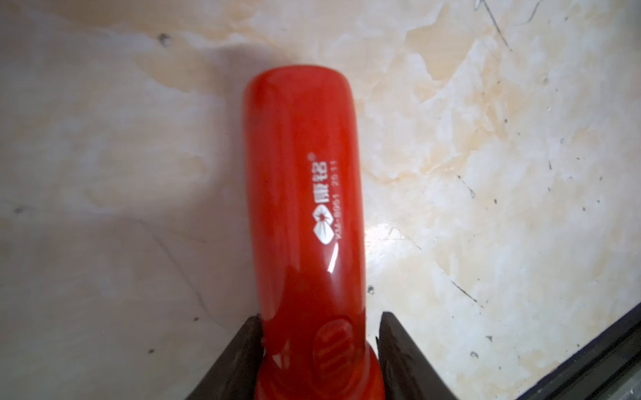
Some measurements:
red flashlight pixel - (302, 211)
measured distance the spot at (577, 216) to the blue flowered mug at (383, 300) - not in this picture
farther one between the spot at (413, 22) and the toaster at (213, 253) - toaster not visible
